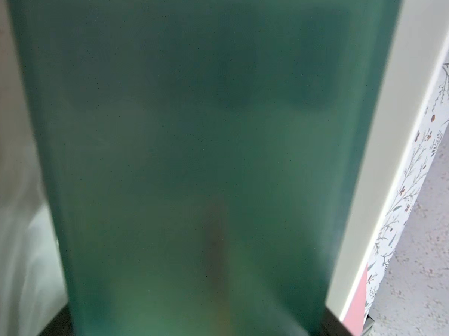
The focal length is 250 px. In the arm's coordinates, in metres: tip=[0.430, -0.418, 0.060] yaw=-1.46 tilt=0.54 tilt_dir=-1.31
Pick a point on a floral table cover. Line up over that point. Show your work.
Floral table cover: at (441, 105)
Spot straight below the gripper: (159, 230)
Offset right in the picture ≈ 0.331 m
Offset up in the picture ≈ 0.023 m
Picture right, in the arm's axes = (cos(yaw), sin(yaw)) = (cos(-1.46), sin(-1.46)) = (0.111, -0.994)
Picture up, in the arm's axes = (-sin(yaw), cos(yaw)) = (0.994, 0.111)
Move = offset right * picture right + offset up * picture up = 0.331 * (0.111, -0.994) + 0.023 * (0.994, 0.111) = (0.060, -0.326) m
Goal = tip + move = (0.430, -0.418) + (0.060, -0.326) = (0.490, -0.744) m
Distance to move = sqrt(0.060^2 + (-0.326)^2) = 0.331 m
Lined up before the move (within 0.02 m)? 0.331 >= 0.02, so no
